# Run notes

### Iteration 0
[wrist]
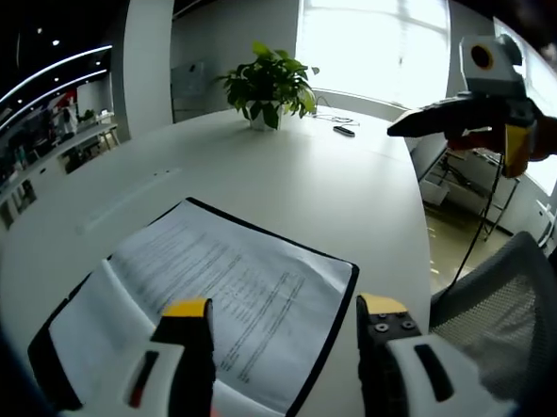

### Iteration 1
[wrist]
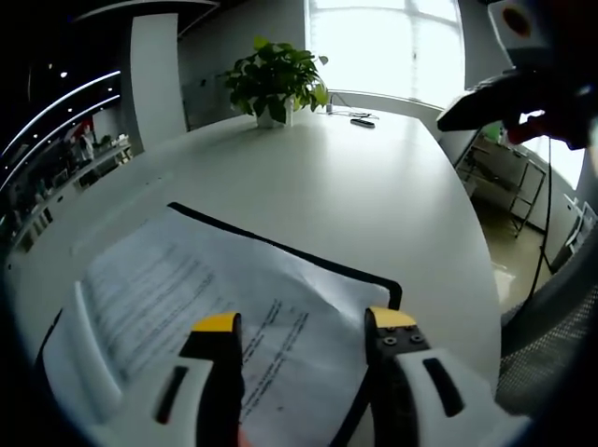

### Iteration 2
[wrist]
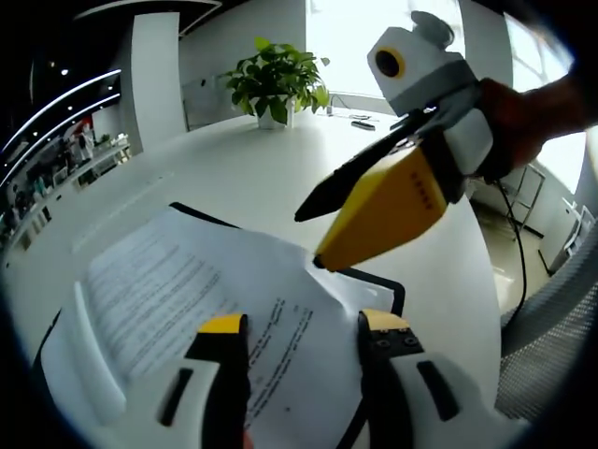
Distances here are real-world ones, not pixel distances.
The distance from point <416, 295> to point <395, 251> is 5.2 centimetres.
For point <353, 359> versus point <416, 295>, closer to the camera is point <353, 359>.
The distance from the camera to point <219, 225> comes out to 20.1 centimetres.
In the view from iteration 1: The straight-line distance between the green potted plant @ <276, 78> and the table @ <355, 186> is 46.5 centimetres.
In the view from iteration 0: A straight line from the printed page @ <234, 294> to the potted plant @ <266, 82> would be 67.5 centimetres long.
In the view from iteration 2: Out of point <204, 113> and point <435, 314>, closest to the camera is point <435, 314>.
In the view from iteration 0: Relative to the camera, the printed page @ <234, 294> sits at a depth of 19.4 centimetres.
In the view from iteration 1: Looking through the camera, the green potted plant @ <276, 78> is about 47.5 centimetres away.
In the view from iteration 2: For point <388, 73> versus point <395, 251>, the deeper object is point <395, 251>.
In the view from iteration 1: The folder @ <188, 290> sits 13.2 centimetres from the camera.
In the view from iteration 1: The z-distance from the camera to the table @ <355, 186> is 26.9 centimetres.
